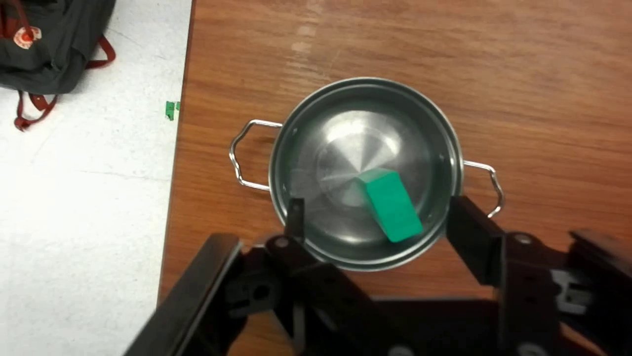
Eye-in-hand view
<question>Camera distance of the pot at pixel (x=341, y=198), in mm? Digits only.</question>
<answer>204</answer>
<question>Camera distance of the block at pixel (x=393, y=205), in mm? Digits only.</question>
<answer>180</answer>
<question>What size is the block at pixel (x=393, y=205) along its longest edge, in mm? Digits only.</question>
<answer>40</answer>
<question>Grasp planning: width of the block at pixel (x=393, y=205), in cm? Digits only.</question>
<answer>2.0</answer>
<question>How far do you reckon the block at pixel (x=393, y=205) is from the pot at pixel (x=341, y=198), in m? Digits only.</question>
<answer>0.035</answer>
